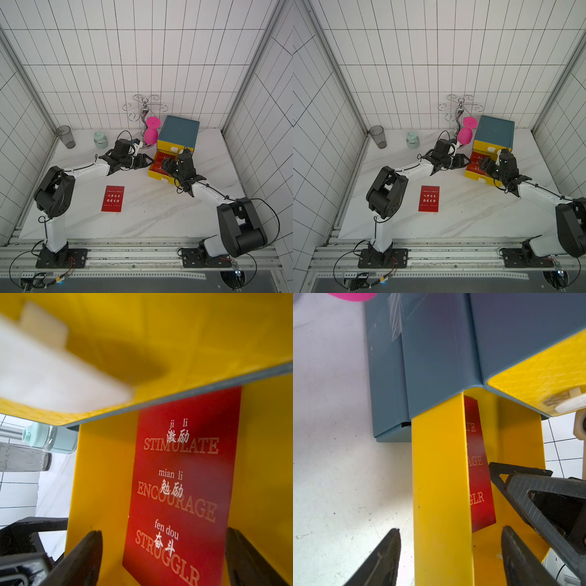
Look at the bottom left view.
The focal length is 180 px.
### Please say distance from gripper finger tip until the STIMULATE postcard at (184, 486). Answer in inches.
1.6

